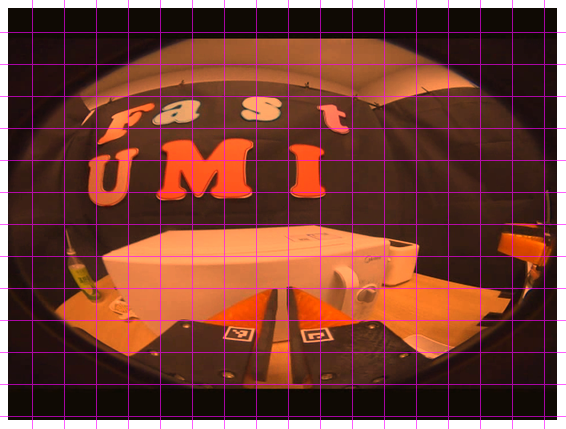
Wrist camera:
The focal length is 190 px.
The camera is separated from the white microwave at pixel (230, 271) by 18.5 cm.
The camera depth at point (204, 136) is 63.0 cm.
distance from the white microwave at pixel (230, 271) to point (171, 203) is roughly 56.5 cm
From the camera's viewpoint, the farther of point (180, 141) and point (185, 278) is point (180, 141).
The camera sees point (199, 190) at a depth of 62.8 cm.
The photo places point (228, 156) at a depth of 64.5 cm.
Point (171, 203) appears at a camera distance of 60.1 cm.
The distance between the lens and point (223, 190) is 64.6 cm.
